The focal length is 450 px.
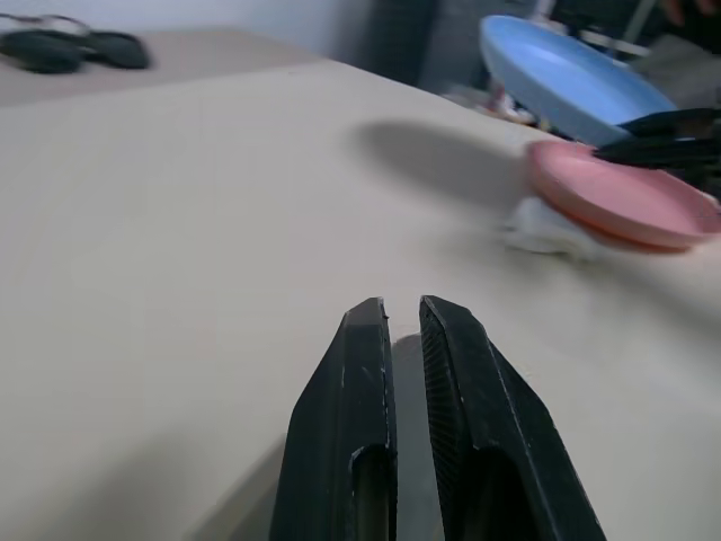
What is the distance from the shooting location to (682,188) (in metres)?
0.458

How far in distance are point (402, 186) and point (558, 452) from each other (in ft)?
1.034

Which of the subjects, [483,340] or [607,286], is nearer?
[483,340]

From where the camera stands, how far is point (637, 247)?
0.360 metres

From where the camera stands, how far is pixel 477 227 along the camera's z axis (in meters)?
0.329

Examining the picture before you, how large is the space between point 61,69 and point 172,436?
1.416 ft

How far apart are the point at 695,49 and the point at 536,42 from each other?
2.294ft

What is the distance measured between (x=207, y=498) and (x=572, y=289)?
24.7cm

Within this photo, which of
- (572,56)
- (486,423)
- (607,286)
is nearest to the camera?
(486,423)

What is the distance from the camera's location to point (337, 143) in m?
0.407

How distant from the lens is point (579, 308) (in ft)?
0.896

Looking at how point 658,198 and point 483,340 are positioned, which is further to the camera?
point 658,198

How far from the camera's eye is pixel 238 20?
0.755 metres

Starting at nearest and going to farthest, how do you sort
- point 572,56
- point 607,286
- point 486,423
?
1. point 486,423
2. point 607,286
3. point 572,56

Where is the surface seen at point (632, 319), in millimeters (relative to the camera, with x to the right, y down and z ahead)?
(171, 30, 277)

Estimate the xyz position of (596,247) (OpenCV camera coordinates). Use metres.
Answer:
(0.182, -0.019, 0.342)

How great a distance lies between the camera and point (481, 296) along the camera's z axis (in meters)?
0.260

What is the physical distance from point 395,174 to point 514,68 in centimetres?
12.0

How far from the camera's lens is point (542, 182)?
38.2cm

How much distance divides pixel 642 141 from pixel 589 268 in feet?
0.300

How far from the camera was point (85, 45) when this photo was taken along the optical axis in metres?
0.451

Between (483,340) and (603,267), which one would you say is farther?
(603,267)

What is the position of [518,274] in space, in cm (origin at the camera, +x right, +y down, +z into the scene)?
(10.3, 0.2, 29.0)
